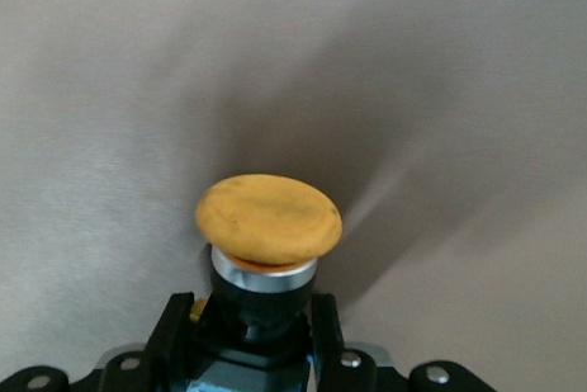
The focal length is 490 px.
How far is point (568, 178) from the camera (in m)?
0.15
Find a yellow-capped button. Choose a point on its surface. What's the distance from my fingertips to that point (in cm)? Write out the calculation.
Where the fingertips would meet: pixel (252, 319), depth ≈ 16.4 cm
Yellow-capped button: pixel (265, 220), depth ≈ 12.5 cm
Forward = object depth − fingertip depth = 12.5 − 16.4 = -3.9 cm
Right of the fingertips ≈ 0.6 cm
Down from the fingertips ≈ -3.9 cm
Straight-line distance = √(forward² + right² + down²) = √((-3.9)² + 0.6² + (-3.9)²) = 5.5 cm
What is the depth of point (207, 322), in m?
0.14
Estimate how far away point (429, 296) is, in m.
0.17
